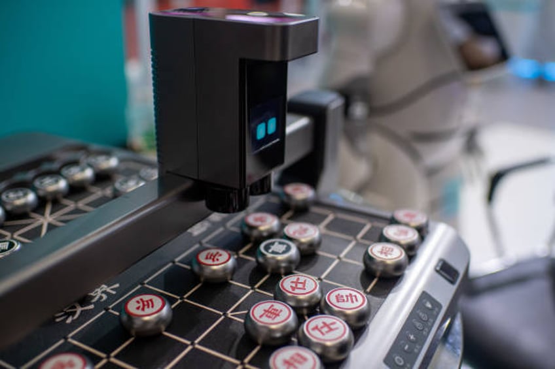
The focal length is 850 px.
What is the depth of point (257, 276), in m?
0.548
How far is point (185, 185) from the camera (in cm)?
54.1
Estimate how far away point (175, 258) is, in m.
0.567
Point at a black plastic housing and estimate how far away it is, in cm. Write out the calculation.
Position in the image: (224, 94)
Edges: (211, 208), (234, 12)
Apparent span = √((234 − 211)² + (208 − 12)²) = 197 px
True span ≈ 12.0 cm
Depth = focal length × true span / apparent span = 850 × 12.0 / 197 = 51.8 cm
